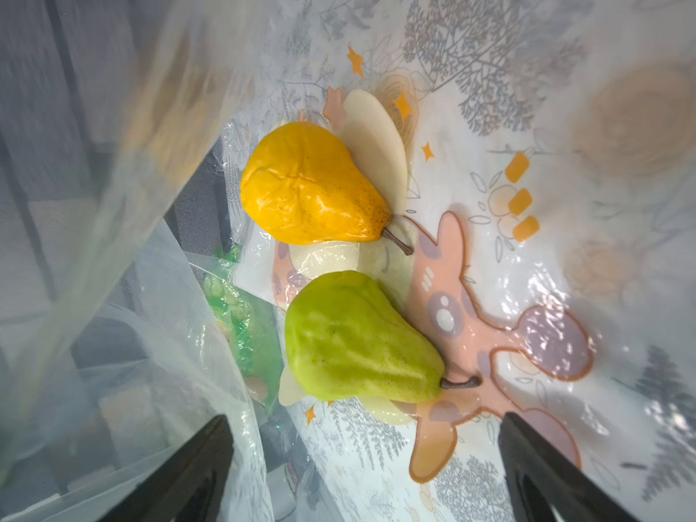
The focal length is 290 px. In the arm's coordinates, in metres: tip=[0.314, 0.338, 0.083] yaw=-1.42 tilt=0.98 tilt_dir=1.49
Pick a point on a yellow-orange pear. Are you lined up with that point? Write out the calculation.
Yellow-orange pear: at (309, 185)
Spot straight below the gripper: (491, 357)
Gap right in the picture ~ -0.078 m
Gap up in the picture ~ 0.071 m
Picture right, in the arm's axes = (cos(yaw), sin(yaw)) = (cos(-1.42), sin(-1.42)) = (0.150, -0.989)
Picture up, in the arm's axes = (-sin(yaw), cos(yaw)) = (0.989, 0.150)
Move = gap right * picture right + gap up * picture up = -0.078 * (0.150, -0.989) + 0.071 * (0.989, 0.150) = (0.059, 0.088) m
Goal = tip + move = (0.314, 0.338) + (0.059, 0.088) = (0.373, 0.426) m
Distance to move = sqrt(0.059**2 + 0.088**2) = 0.106 m
Lined up (within 0.02 m)? 0.106 >= 0.02, so no
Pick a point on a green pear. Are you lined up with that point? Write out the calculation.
Green pear: at (355, 344)
Spot straight below the gripper: (491, 357)
Gap right in the picture ~ -0.045 m
Gap up in the picture ~ 0.000 m
Picture right, in the arm's axes = (cos(yaw), sin(yaw)) = (cos(-1.42), sin(-1.42)) = (0.150, -0.989)
Picture up, in the arm's axes = (-sin(yaw), cos(yaw)) = (0.989, 0.150)
Move = gap right * picture right + gap up * picture up = -0.045 * (0.150, -0.989) + 0.000 * (0.989, 0.150) = (-0.007, 0.045) m
Goal = tip + move = (0.314, 0.338) + (-0.007, 0.045) = (0.307, 0.383) m
Distance to move = sqrt((-0.007)**2 + 0.045**2) = 0.046 m
Lined up (within 0.02 m)? 0.046 >= 0.02, so no
